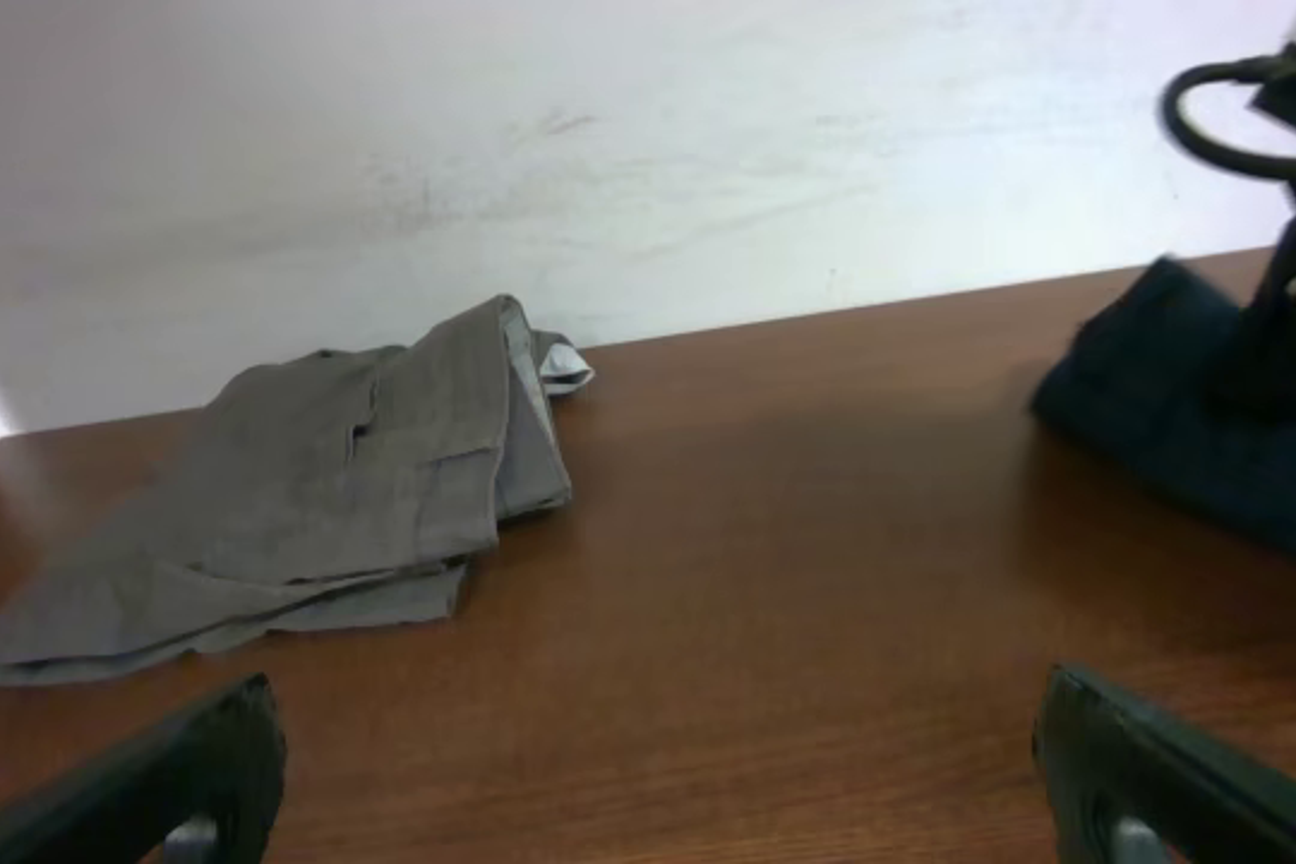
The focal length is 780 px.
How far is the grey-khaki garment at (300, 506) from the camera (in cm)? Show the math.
Physical size ≈ 28.9 cm
Endpoints: (22, 587), (552, 433)
Size in pixels = √((552 − 22)² + (587 − 433)²) = 552 px
Depth = focal length × physical size / size in pixels = 780 × 28.9 / 552 = 40.8 cm
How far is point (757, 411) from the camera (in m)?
0.500
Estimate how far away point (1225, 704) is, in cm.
27.4
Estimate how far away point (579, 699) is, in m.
0.318
